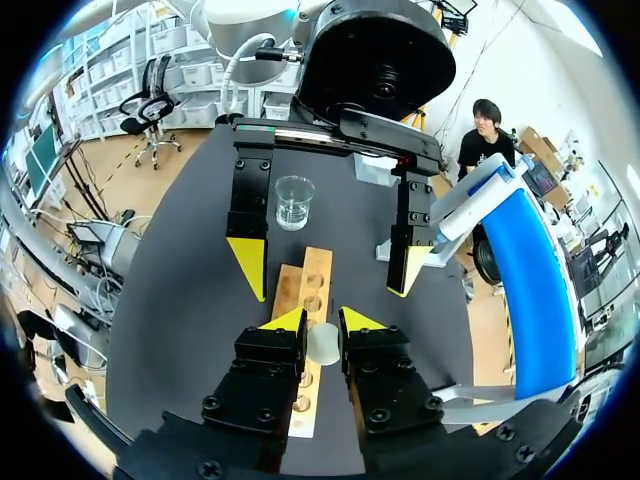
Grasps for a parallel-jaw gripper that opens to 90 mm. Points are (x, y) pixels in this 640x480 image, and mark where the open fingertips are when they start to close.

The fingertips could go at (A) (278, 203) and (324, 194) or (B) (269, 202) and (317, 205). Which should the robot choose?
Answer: B

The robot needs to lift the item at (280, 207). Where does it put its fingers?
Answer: [[269, 200], [318, 205]]

